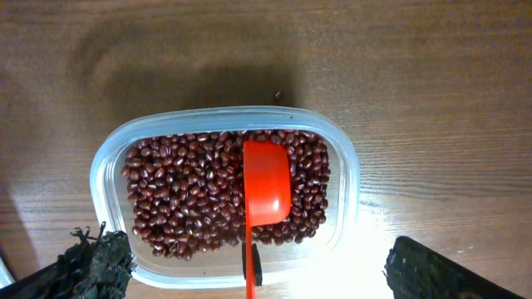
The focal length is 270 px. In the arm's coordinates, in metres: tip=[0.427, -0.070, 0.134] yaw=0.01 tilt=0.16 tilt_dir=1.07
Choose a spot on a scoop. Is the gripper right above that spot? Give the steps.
Scoop: pixel (267, 174)
Going straight down, the gripper lands at: (254, 168)
Gap right in the picture ≈ 0.008 m
Gap up in the picture ≈ -0.004 m
Picture right, in the arm's axes = (cos(yaw), sin(yaw)) = (cos(0.01), sin(0.01)) = (1.000, 0.010)
Picture up, in the arm's axes = (-sin(yaw), cos(yaw)) = (-0.010, 1.000)
Move = gap right × picture right + gap up × picture up = 0.008 × (1.000, 0.010) + (-0.004) × (-0.010, 1.000) = (0.008, -0.004) m
Goal = tip + move = (0.427, -0.070) + (0.008, -0.004) = (0.435, -0.074) m
Length of the move = √(0.008² + (-0.004)²) = 0.009 m
Lined up (within 0.02 m)? 0.009 < 0.02, so yes
